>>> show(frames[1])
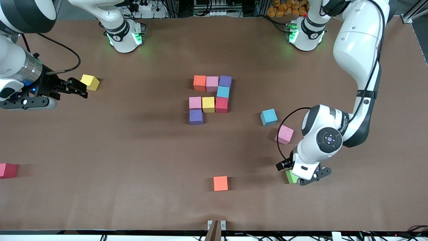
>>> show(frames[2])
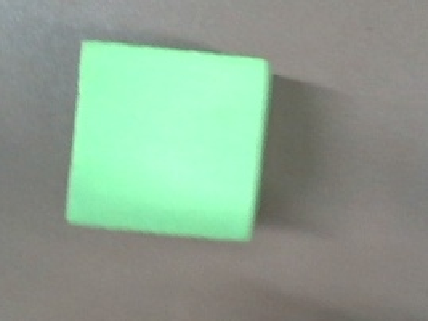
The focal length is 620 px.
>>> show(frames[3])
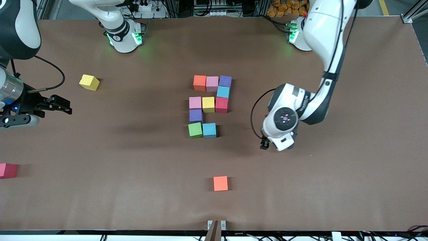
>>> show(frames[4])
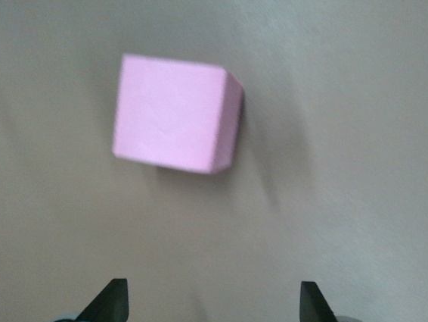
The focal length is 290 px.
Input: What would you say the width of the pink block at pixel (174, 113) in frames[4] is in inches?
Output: 3.4 in
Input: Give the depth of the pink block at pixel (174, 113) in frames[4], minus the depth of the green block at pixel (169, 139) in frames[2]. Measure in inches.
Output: -1.0 in
